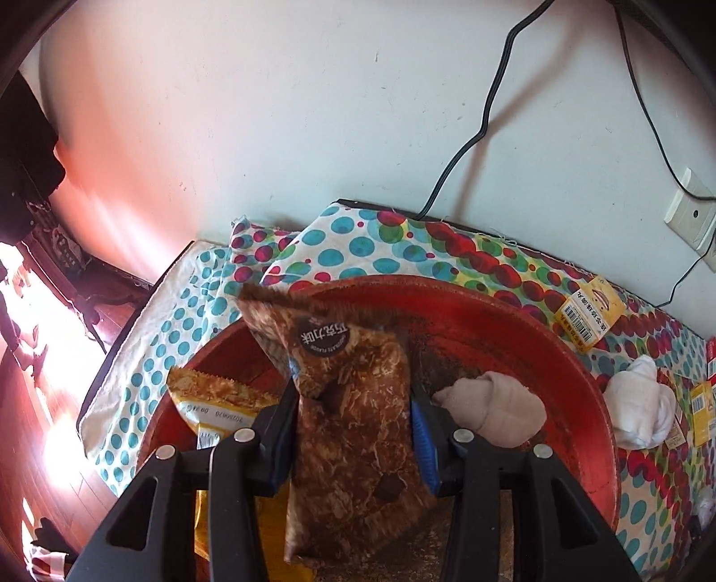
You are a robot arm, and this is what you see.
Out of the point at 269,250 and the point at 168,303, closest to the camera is the point at 269,250.
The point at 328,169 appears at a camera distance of 30.6 centimeters.
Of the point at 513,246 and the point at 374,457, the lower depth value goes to the point at 374,457.
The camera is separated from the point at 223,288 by 31.6 centimeters.
